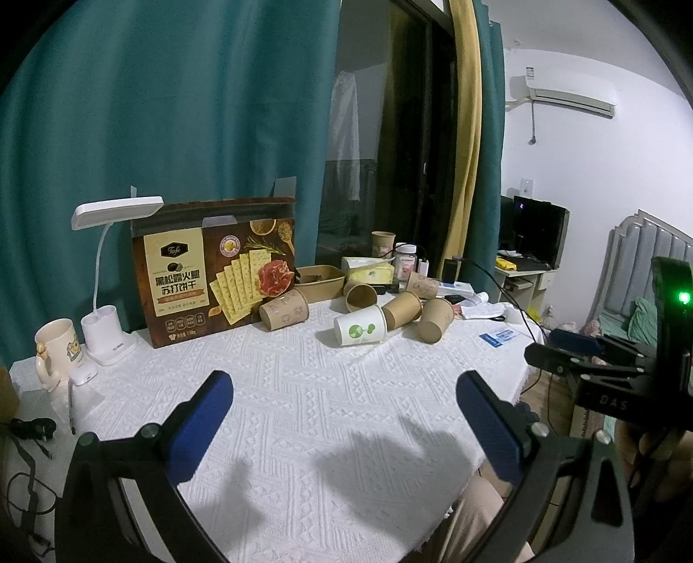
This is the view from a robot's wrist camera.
Operator: If a hand at the photo's centre reaches for the cracker box at column 210, row 263, does it go right or left?
Robot: Left
Operator: The left gripper takes the brown paper cup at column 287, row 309 and the right gripper takes the cracker box at column 210, row 263, both held across their width. Which gripper is opened further, right arm or left arm?
Robot: Right arm
